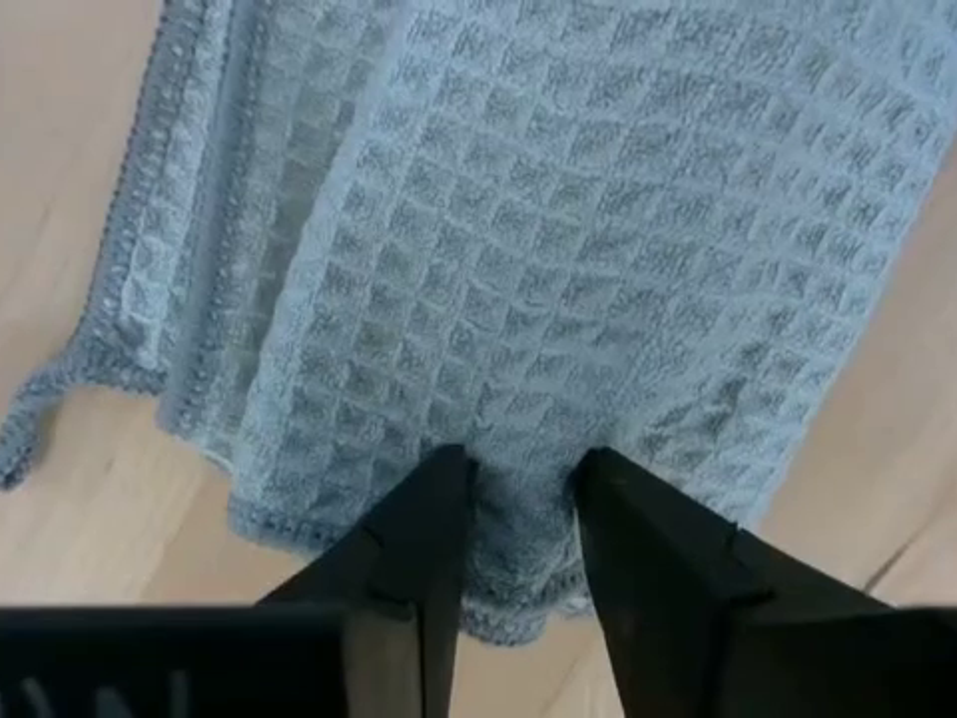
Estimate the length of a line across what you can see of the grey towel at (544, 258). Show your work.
True size ~ 12.3 cm
Edge pixels: (132, 128), (846, 354)
Apparent size = sqrt((846 - 132)**2 + (354 - 128)**2) = 749 px
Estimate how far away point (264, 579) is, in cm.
13.5
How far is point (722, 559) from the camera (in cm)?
6.5
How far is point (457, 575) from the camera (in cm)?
9.0
